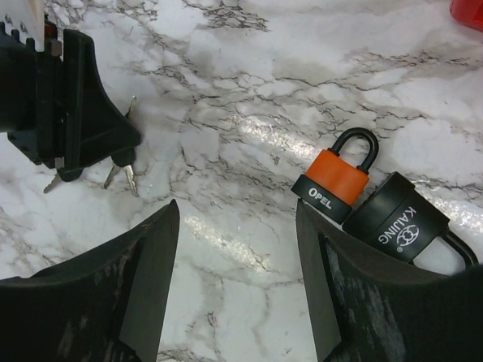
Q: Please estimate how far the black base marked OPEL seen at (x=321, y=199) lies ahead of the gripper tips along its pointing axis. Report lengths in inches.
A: 2.1 in
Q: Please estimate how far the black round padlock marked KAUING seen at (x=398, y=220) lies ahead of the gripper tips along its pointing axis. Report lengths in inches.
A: 1.2 in
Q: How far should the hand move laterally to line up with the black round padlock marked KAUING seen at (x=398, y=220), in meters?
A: Right by 0.107 m
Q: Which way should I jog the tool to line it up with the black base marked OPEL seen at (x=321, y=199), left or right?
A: Right
